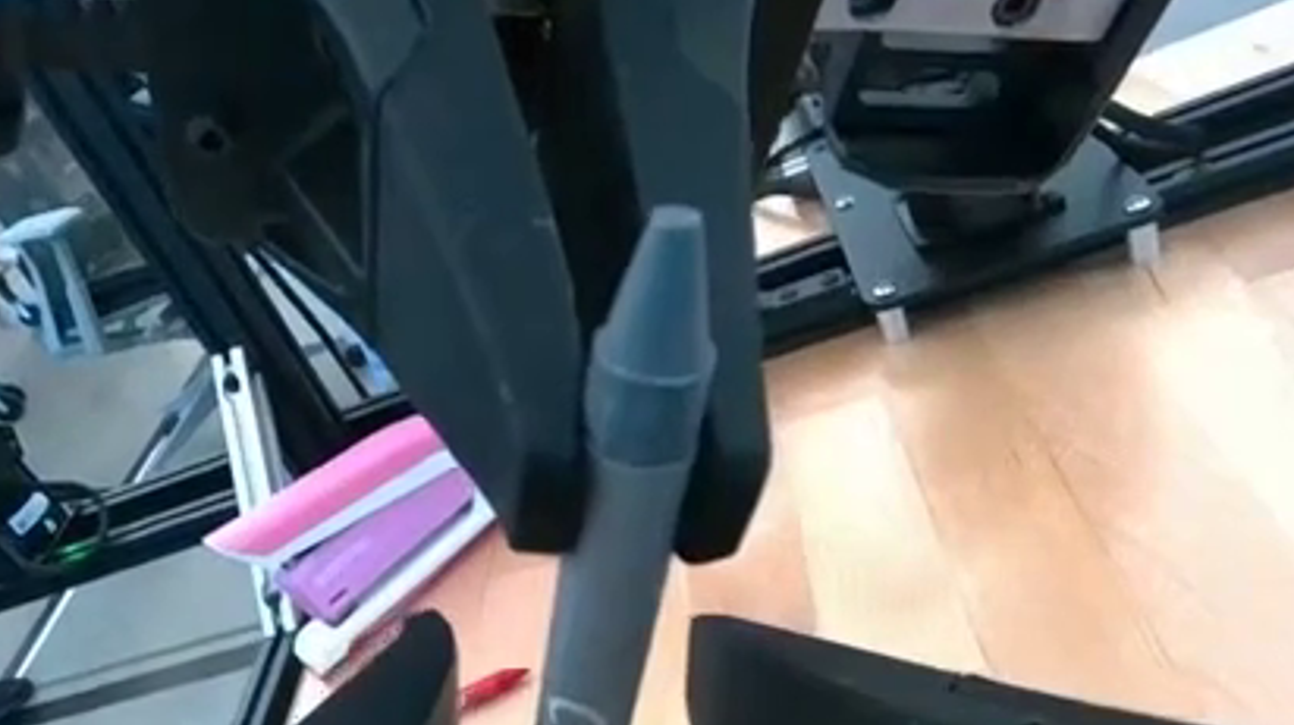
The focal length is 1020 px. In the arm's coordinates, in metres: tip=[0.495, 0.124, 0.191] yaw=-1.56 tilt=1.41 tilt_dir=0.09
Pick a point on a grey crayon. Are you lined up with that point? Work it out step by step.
Grey crayon: pixel (598, 544)
Spot straight below the gripper: (601, 642)
Offset right in the picture ≈ 0.011 m
Offset up in the picture ≈ -0.026 m (measured in the arm's xy plane; from this camera angle, the point appears above the landing spot)
Picture right, in the arm's axes = (cos(yaw), sin(yaw)) = (cos(-1.56), sin(-1.56)) = (0.011, -1.000)
Picture up, in the arm's axes = (-sin(yaw), cos(yaw)) = (1.000, 0.011)
Move = offset right · picture right + offset up · picture up = 0.011 · (0.011, -1.000) + (-0.026) · (1.000, 0.011) = (-0.026, -0.011) m
Goal = tip + move = (0.495, 0.124) + (-0.026, -0.011) = (0.469, 0.113) m
Distance to move = √((-0.026)² + (-0.011)²) = 0.028 m
Lined up (within 0.02 m)? 0.028 ≥ 0.02, so no
